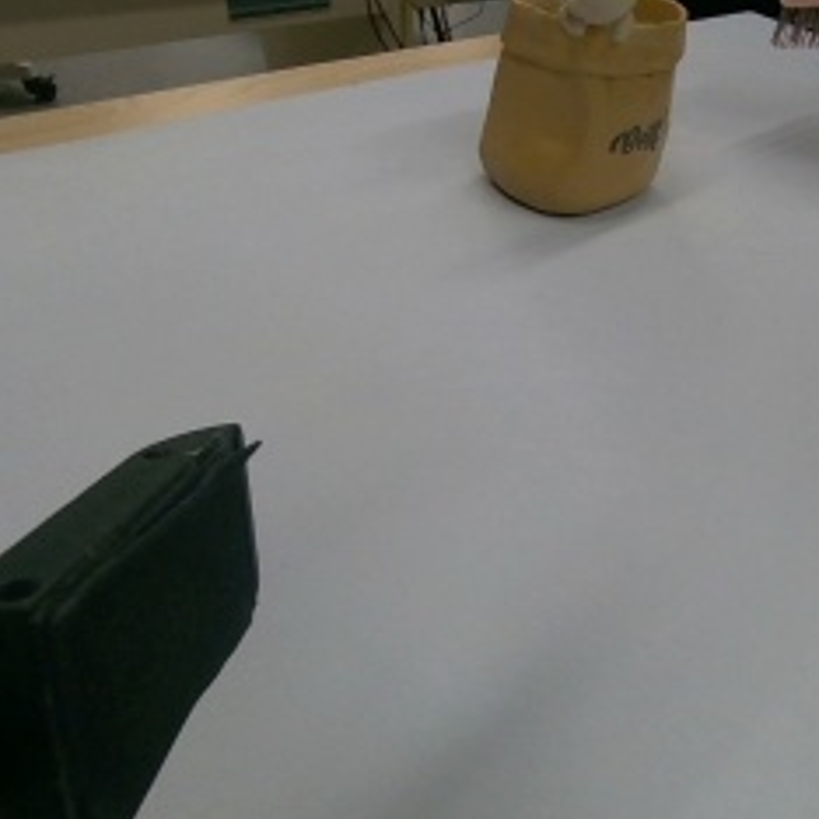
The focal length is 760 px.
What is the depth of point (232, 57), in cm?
210.8
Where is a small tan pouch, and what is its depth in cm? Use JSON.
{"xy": [582, 99], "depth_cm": 29.8}
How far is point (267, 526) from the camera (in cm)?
19.2
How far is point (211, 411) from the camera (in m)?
0.221
